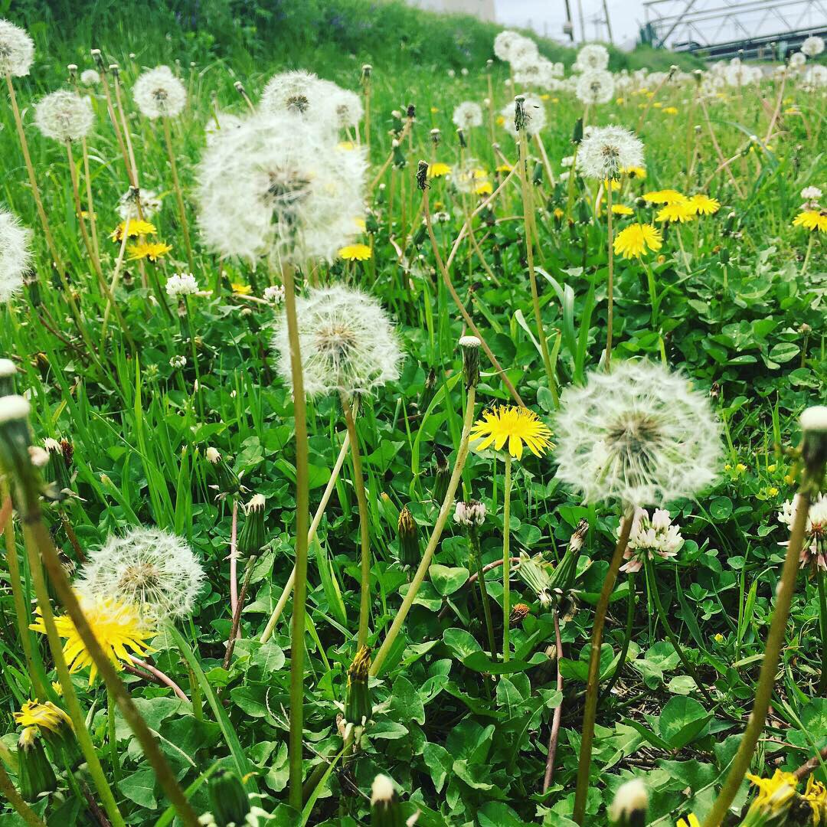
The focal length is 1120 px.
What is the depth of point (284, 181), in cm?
29.8
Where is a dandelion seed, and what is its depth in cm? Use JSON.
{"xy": [637, 436], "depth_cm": 30.7}
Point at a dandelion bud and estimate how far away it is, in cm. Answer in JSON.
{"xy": [358, 690], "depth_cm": 33.5}
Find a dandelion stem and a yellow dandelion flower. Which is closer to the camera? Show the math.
Dandelion stem: at (299, 550), depth ≈ 30.8 cm
Yellow dandelion flower: at (106, 632), depth ≈ 34.7 cm
Compare the depths: 30.8 < 34.7
Closer: dandelion stem
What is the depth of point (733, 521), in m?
0.480
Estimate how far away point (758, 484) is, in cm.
48.6
